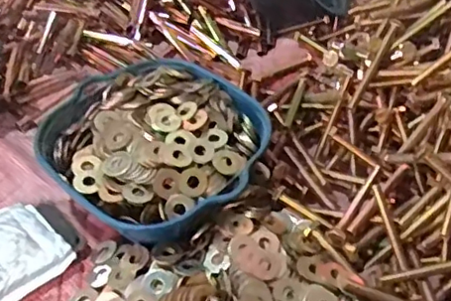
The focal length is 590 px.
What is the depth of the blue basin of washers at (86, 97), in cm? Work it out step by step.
Endpoints: (87, 214), (223, 77)
Actual size ≈ 18.3 cm
Size in the image = √((223 - 87)² + (214 - 77)²) = 193 px
Depth = focal length · actual size / size in the image = 590 · 18.3 / 193 = 55.9 cm
